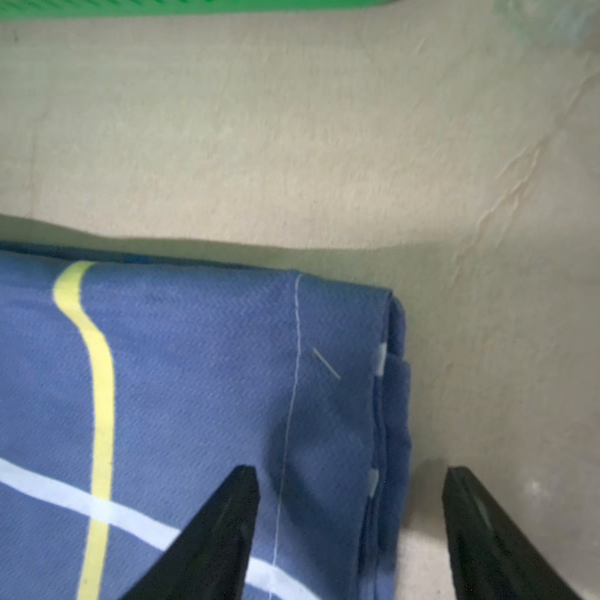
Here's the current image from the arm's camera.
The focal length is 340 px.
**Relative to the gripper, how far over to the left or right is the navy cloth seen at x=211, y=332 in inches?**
Left: 1.7 inches

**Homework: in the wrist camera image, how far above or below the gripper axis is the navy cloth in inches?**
Up: 1.4 inches

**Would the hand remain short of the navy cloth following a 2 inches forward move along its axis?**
Nope

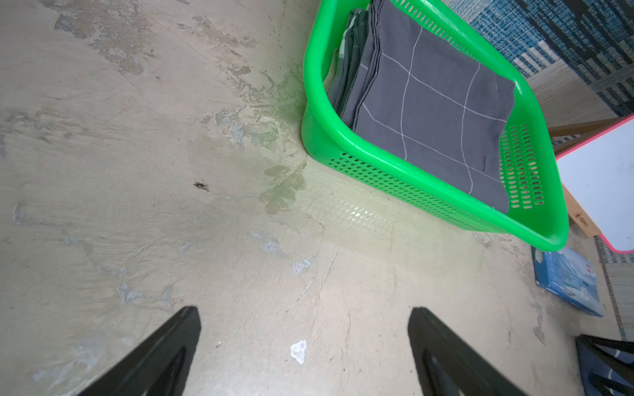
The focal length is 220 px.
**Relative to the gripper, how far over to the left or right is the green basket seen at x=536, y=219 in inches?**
Right: 11.9 inches

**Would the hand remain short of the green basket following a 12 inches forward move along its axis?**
Nope

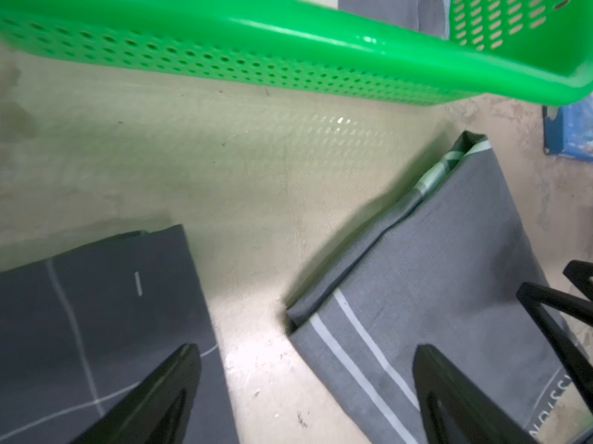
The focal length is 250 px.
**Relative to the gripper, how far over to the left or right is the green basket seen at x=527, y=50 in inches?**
Right: 6.2 inches

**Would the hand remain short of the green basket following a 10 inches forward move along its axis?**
Nope

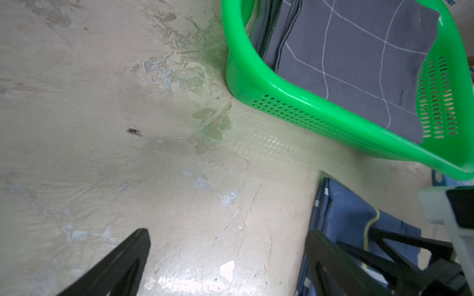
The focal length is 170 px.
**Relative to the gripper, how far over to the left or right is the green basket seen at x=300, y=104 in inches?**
Right: 2.1 inches

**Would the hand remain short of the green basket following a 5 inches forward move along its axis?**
Nope

